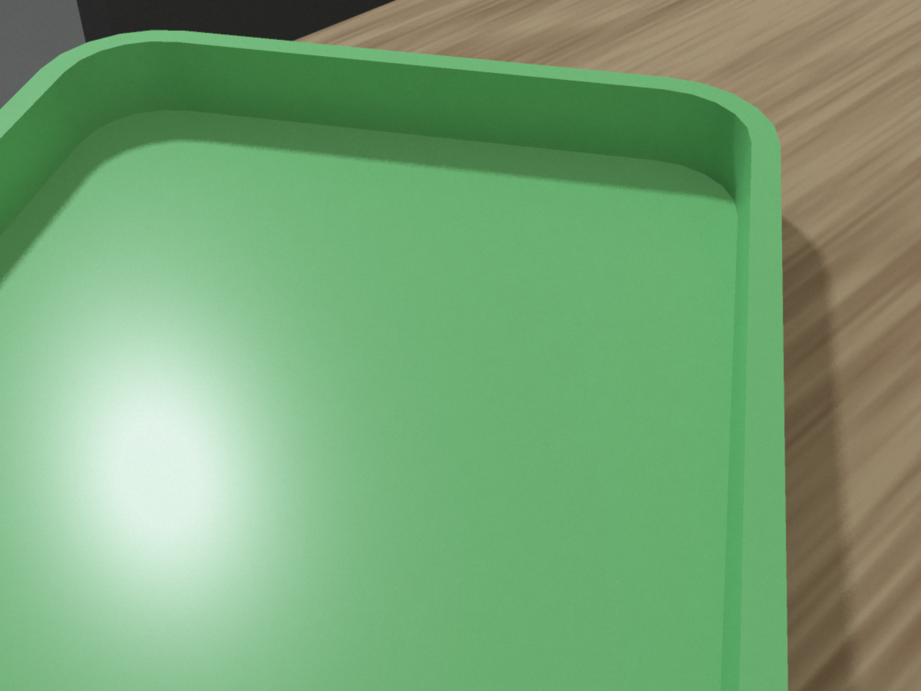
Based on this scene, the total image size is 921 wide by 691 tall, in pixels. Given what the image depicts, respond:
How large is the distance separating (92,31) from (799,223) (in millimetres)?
1695

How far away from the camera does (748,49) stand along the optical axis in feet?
1.400

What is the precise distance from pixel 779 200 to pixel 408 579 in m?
0.140

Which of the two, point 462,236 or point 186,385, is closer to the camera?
point 186,385

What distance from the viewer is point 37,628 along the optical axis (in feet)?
0.757

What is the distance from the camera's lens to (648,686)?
0.221 meters

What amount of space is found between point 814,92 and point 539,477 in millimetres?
209

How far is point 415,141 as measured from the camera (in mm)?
371

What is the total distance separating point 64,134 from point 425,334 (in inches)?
5.56

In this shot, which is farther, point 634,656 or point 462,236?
point 462,236

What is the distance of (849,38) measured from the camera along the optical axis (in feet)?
1.422

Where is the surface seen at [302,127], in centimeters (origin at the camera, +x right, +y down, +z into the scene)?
(-5.1, -7.0, 37.7)

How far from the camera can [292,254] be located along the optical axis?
32.5cm

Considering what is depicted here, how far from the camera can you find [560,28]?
0.439 metres

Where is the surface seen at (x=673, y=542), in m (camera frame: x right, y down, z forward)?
(0.045, 0.041, 0.248)

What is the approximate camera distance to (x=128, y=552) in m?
0.245

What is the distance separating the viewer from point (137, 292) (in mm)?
312

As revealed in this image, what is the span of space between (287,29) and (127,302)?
1.806m

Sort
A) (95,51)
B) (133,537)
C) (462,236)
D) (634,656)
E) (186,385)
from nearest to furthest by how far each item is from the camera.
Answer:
(634,656), (133,537), (186,385), (462,236), (95,51)

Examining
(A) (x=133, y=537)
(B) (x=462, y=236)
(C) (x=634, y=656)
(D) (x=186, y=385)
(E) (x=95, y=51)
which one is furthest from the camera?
(E) (x=95, y=51)

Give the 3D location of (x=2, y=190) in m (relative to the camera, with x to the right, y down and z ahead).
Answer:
(-0.128, -0.043, 0.329)

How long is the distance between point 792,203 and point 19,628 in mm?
241

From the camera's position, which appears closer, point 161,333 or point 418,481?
point 418,481
